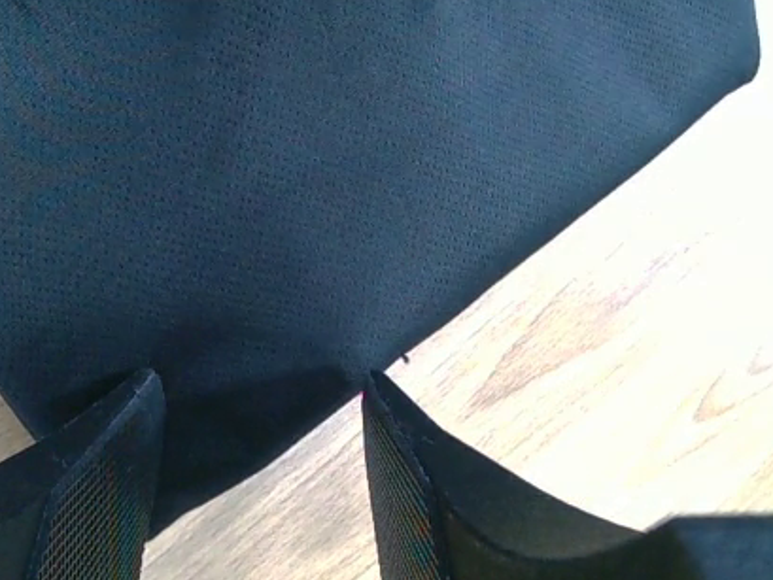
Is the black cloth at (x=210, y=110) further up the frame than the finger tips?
Yes.

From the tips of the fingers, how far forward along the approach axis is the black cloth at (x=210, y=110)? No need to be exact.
Still 0.04 m.

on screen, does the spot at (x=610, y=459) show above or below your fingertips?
The spot at (x=610, y=459) appears below the fingertips in the camera image.

